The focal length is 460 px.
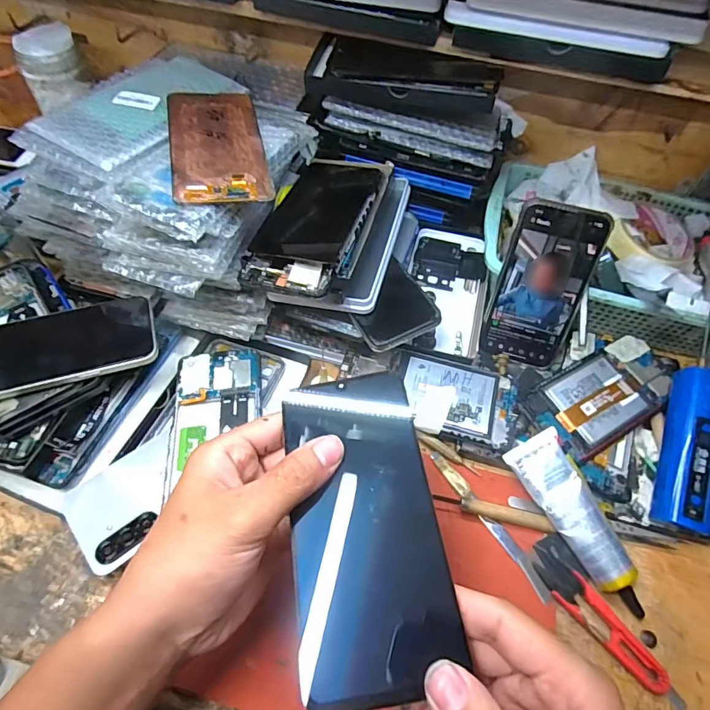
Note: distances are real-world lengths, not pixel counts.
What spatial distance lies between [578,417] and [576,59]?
11.64 inches

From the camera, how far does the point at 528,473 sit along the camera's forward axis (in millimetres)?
356

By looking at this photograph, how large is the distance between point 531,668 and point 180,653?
6.31 inches

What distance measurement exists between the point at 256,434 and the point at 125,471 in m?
0.161

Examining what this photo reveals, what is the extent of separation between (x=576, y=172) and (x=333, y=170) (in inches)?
10.22

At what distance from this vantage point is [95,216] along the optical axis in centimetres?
36.7

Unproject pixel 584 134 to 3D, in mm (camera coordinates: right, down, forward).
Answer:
(238, -229, 476)

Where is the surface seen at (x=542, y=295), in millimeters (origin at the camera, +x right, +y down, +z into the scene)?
(170, -54, 415)

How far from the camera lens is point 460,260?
48.8 cm

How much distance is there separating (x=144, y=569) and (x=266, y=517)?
2.31 inches

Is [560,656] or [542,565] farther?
[542,565]

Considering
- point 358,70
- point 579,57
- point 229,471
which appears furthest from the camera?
point 358,70

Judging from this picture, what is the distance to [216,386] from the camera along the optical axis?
393 millimetres

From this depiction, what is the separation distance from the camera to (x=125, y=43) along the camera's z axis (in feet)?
1.595

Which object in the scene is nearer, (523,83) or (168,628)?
(168,628)

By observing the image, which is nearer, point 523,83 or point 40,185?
point 40,185

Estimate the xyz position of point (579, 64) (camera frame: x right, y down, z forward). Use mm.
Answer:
(186, -242, 380)

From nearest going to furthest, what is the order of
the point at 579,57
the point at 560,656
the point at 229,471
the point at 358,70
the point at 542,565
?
the point at 560,656 < the point at 229,471 < the point at 542,565 < the point at 579,57 < the point at 358,70

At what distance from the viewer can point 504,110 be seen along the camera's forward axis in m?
0.471

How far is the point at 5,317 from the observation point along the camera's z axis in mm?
389

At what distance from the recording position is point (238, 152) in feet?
1.193

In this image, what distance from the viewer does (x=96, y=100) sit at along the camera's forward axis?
38.3 centimetres

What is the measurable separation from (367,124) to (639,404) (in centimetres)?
35.7
